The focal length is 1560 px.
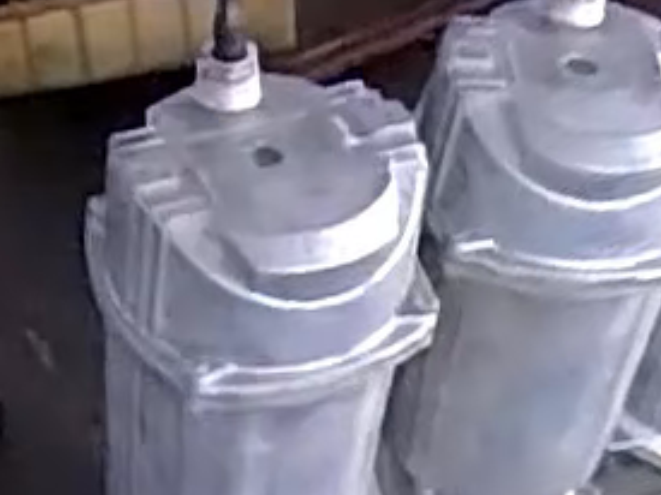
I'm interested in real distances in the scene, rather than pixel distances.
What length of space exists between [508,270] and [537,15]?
0.382ft

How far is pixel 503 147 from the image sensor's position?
0.66 metres

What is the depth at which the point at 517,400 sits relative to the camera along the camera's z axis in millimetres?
744

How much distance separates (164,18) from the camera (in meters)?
1.10

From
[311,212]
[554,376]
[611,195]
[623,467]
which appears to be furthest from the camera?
[623,467]

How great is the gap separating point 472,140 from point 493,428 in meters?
0.17

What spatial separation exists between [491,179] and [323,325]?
11.1cm

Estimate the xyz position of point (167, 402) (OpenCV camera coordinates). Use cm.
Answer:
(-6.6, 6.3, 62.9)

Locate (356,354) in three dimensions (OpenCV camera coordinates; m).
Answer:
(0.010, 0.042, 0.620)

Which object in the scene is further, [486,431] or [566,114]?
[486,431]

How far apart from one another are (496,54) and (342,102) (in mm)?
73

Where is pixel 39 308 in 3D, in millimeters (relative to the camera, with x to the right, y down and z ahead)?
(-186, 39, 993)

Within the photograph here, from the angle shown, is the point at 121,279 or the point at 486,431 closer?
the point at 121,279

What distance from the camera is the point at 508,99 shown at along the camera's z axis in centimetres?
65.4

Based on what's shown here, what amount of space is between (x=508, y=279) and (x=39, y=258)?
41.5cm

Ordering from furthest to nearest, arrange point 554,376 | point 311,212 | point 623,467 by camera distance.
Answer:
point 623,467
point 554,376
point 311,212

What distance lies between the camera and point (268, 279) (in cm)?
58.8

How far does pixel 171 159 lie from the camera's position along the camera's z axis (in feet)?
2.00

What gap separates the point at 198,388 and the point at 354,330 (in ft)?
0.21

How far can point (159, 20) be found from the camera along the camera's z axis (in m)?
1.10

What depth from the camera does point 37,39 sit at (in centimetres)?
109.1

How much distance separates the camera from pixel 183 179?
0.60m

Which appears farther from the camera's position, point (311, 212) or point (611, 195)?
point (611, 195)
